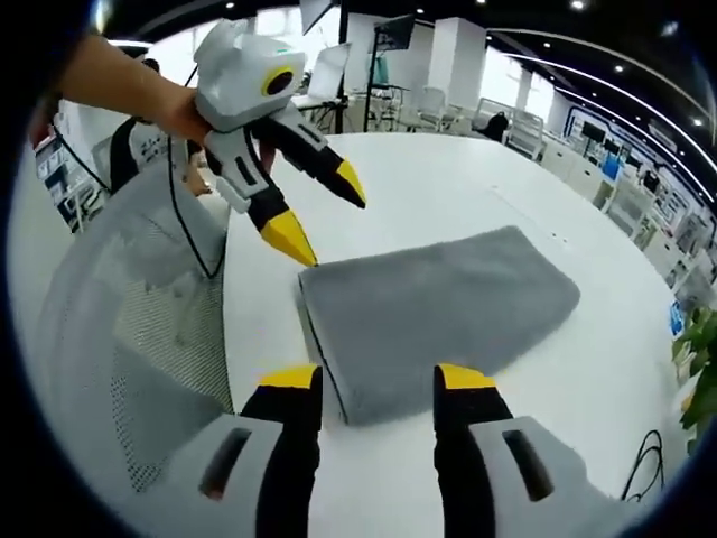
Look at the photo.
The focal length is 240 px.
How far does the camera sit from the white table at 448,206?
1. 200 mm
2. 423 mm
2
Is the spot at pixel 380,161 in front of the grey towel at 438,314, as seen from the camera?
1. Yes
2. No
2
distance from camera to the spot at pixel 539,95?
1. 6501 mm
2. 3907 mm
2
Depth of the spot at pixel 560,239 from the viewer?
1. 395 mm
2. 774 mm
1
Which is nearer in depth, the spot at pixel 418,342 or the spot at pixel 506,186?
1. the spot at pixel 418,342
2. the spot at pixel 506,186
1
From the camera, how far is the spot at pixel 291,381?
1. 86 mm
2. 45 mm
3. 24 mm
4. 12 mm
1
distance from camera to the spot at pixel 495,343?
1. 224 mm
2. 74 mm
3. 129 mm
1
